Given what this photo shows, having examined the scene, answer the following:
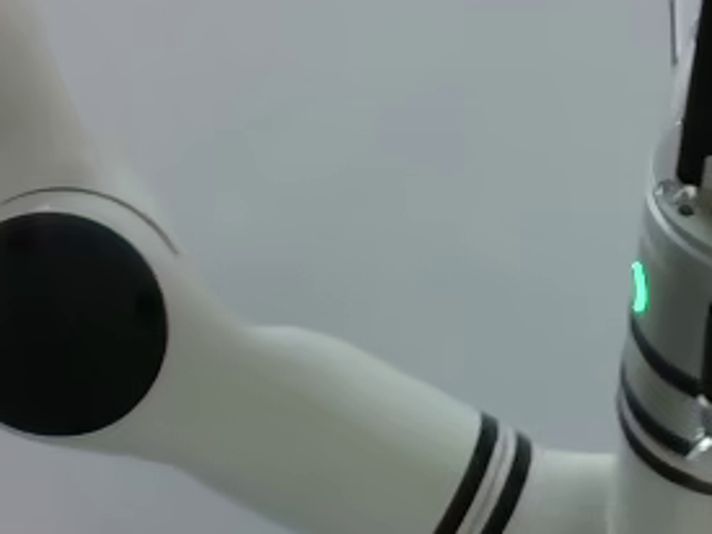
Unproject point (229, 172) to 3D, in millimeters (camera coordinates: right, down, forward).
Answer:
(-63, -47, 791)

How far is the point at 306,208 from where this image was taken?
0.79 meters

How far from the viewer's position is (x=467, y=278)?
774 mm

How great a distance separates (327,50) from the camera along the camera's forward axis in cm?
78.9

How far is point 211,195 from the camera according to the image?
2.595 ft

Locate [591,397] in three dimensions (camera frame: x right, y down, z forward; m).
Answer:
(0.116, 0.064, 0.761)

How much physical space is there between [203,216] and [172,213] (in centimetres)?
1.5

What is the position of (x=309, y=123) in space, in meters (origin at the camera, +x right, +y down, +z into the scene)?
(-0.023, -0.071, 0.788)

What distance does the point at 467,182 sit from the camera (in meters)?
0.78

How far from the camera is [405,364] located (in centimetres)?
77.5

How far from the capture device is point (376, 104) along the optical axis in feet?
2.57

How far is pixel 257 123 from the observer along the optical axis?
79.1 cm

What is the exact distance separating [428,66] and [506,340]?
0.14 meters

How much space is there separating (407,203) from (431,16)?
9.3 cm

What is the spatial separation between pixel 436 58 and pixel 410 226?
0.277 ft

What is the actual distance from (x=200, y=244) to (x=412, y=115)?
124 millimetres

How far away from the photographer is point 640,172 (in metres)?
0.77
